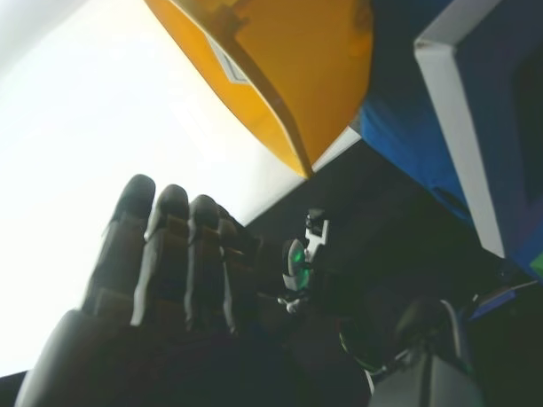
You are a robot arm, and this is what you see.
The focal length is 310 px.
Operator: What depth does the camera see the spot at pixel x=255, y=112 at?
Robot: about 16.8 inches
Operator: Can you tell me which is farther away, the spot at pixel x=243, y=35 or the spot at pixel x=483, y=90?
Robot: the spot at pixel x=243, y=35
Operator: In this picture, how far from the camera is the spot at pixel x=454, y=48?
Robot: about 4.2 inches
